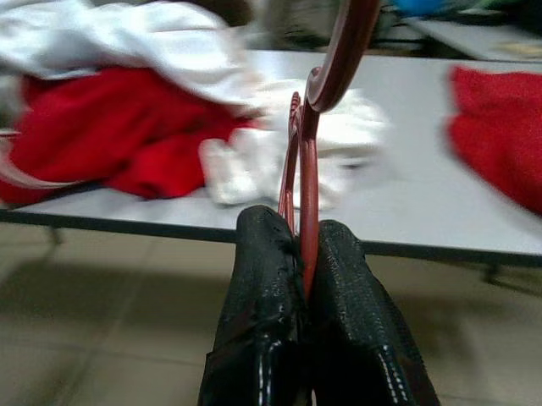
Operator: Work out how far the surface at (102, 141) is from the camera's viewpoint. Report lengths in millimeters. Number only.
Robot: 316
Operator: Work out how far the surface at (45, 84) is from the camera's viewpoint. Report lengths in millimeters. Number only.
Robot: 354
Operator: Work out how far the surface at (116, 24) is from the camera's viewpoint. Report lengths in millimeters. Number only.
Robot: 323
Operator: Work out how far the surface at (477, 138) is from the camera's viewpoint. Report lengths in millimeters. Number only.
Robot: 416
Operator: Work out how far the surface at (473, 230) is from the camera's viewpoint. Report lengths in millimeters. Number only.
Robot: 310
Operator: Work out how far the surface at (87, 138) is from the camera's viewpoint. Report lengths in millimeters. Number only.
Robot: 313
